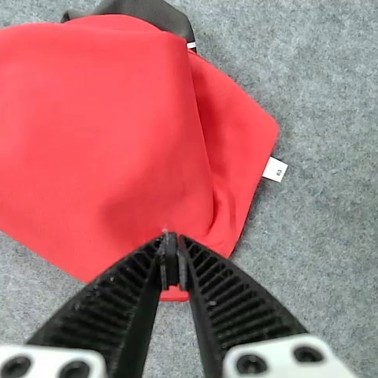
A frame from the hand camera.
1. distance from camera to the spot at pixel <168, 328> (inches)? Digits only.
11.4
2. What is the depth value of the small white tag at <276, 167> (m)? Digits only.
0.257
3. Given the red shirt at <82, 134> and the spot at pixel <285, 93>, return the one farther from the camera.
spot at pixel <285, 93>
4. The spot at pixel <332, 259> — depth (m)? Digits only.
0.284
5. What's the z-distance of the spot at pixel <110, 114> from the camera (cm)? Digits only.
19.8
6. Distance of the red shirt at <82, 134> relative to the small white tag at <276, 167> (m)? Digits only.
0.137
